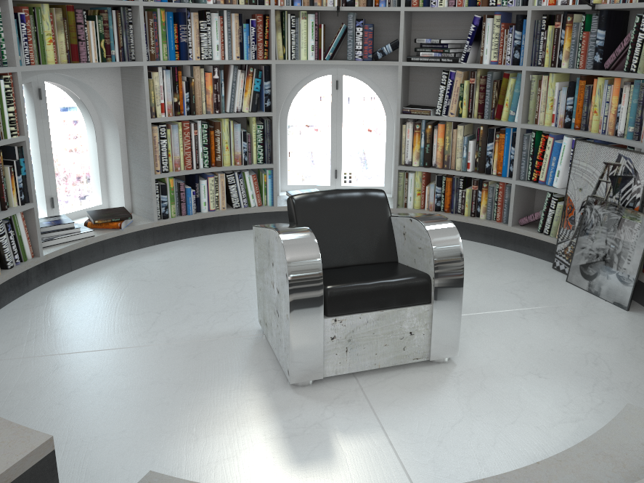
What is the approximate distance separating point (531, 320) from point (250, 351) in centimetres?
152

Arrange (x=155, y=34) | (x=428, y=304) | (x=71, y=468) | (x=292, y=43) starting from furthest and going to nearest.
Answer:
(x=292, y=43), (x=155, y=34), (x=428, y=304), (x=71, y=468)

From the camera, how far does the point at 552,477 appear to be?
6.56 feet

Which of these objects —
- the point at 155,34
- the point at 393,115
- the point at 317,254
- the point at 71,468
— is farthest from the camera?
the point at 393,115

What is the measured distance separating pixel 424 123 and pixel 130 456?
3.24 m

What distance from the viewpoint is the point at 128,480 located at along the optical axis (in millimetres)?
2253

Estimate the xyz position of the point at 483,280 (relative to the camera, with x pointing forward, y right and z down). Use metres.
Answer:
(4.02, 1.01, 0.25)

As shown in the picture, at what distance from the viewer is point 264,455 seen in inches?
93.9

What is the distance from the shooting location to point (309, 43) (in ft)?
15.5

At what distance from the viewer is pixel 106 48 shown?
163 inches

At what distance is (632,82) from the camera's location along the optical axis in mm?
3680

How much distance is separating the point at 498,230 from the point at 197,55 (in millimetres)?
2488

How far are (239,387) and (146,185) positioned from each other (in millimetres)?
2223

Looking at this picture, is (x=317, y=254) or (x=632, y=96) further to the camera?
(x=632, y=96)

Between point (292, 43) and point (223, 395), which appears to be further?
point (292, 43)

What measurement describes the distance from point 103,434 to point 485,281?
2442 millimetres

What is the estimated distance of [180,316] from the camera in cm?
351

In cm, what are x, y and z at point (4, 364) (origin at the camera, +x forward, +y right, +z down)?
(301, -146, 57)

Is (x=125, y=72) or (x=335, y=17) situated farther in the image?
(x=335, y=17)

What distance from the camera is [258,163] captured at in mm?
4910

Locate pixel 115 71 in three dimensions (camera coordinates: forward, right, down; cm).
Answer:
(450, -144, -119)

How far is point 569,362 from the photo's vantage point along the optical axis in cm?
304

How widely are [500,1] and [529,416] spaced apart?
286 centimetres
